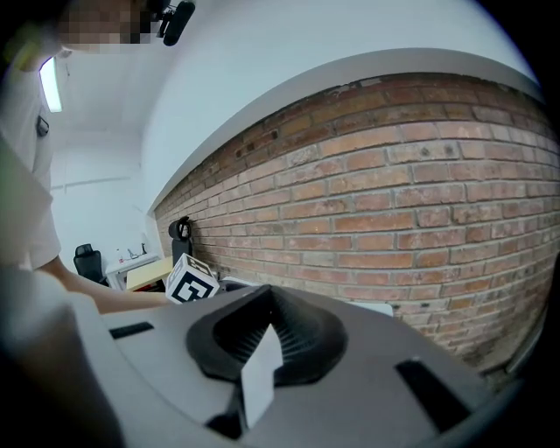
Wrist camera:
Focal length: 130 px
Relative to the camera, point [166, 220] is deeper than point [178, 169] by seventy centimetres.
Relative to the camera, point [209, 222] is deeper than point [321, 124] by forty-one centimetres.
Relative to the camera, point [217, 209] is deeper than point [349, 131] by thirty-seven centimetres.
